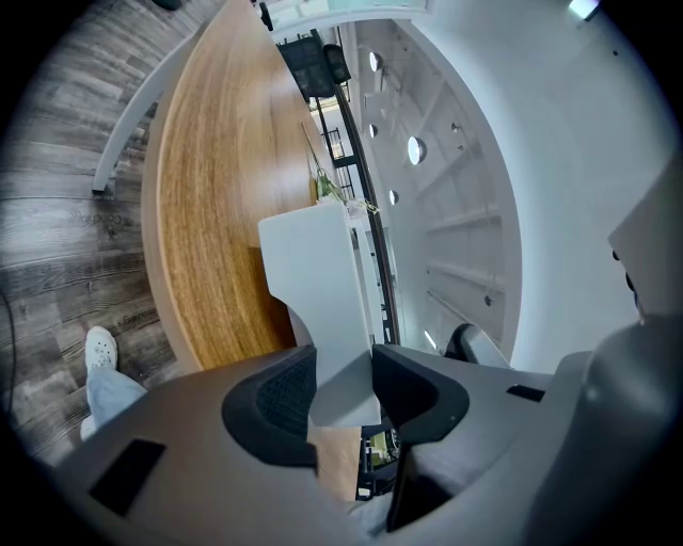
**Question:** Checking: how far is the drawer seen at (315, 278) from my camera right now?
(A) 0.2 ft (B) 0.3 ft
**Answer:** (B)

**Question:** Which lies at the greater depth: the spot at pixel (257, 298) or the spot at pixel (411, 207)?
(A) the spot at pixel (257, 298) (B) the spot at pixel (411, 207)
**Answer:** (B)

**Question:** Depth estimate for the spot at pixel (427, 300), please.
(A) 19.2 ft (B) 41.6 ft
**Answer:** (A)

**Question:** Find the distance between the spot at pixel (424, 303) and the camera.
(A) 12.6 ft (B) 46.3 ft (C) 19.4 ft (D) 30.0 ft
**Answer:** (C)

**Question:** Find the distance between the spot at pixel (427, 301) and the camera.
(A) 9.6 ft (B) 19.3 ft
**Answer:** (B)

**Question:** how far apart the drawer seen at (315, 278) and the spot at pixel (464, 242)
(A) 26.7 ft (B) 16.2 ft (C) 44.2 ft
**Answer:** (B)

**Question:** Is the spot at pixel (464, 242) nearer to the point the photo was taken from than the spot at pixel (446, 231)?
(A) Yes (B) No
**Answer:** (A)

